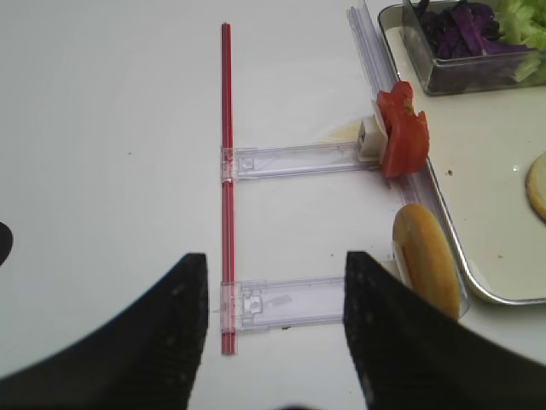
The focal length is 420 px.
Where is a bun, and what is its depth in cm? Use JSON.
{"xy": [418, 234], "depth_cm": 26.6}
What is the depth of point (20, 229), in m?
0.38
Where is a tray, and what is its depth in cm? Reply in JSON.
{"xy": [488, 140], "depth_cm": 41.2}
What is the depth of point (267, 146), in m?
0.42
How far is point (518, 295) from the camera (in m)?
0.33
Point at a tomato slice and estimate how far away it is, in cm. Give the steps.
Pixel: (406, 151)
Endpoints: (387, 130), (427, 127)
Size in pixels = sqrt((427 - 387)^2 + (130 - 127)^2) = 40 px
Actual size: about 3.3 cm
Distance from the camera = focal length * actual size / size in pixels = 420 * 3.3 / 40 = 34.6 cm
